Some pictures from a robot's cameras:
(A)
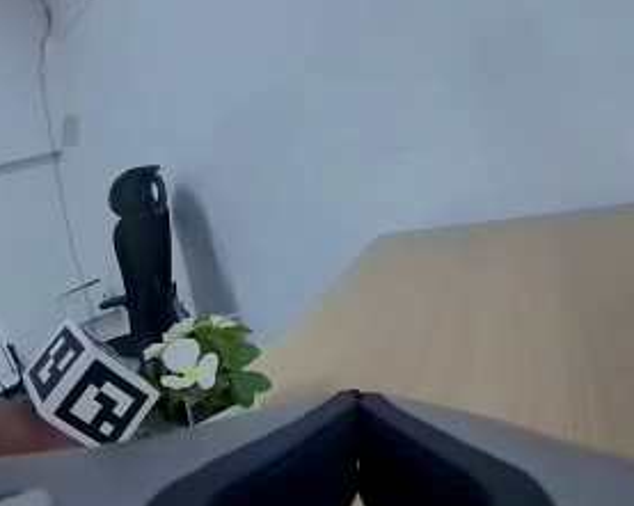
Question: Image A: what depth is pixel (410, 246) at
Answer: roughly 797 millimetres

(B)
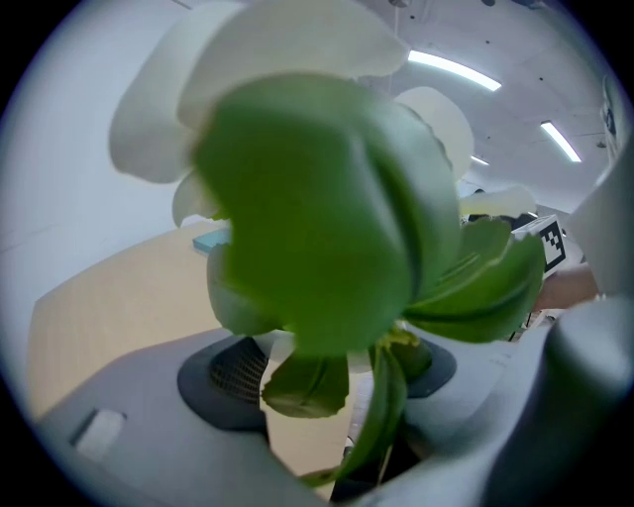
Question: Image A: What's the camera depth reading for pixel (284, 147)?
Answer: roughly 1067 millimetres

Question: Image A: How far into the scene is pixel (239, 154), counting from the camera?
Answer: roughly 1170 millimetres

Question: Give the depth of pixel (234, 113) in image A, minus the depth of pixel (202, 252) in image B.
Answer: 639 millimetres

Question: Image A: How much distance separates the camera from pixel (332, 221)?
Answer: roughly 1084 millimetres

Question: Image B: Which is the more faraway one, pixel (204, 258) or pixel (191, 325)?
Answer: pixel (204, 258)

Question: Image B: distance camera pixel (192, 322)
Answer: roughly 237 millimetres

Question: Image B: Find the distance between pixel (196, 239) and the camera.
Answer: roughly 499 millimetres

